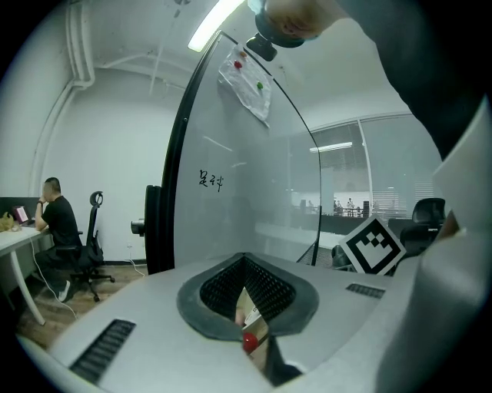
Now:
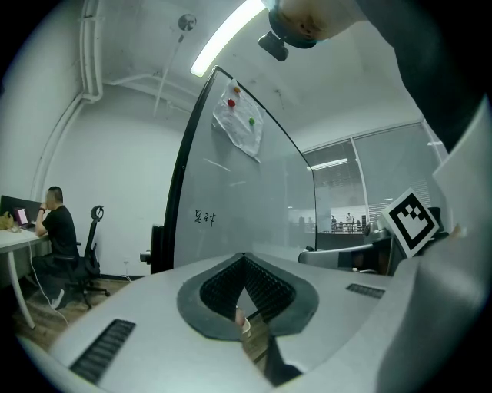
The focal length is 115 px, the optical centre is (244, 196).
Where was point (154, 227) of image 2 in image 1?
[149, 187]
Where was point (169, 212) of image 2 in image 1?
[168, 170]
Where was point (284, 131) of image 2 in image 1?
[292, 103]
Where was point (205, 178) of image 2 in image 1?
[211, 135]
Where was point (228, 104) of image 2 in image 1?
[235, 65]
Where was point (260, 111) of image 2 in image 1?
[268, 78]
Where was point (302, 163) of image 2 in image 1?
[310, 141]
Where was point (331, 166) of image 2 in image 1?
[335, 149]
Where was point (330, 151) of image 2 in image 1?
[336, 132]
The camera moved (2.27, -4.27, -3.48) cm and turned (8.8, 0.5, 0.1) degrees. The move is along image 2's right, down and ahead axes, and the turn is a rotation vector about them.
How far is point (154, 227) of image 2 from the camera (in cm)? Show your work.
Match in image 1: (149, 187)
Lens distortion: too large to triangulate
Estimated depth ≈ 15.7 cm
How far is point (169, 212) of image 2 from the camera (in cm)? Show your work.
Match in image 1: (168, 170)
Lens distortion: too large to triangulate
Estimated depth ≈ 18.3 cm
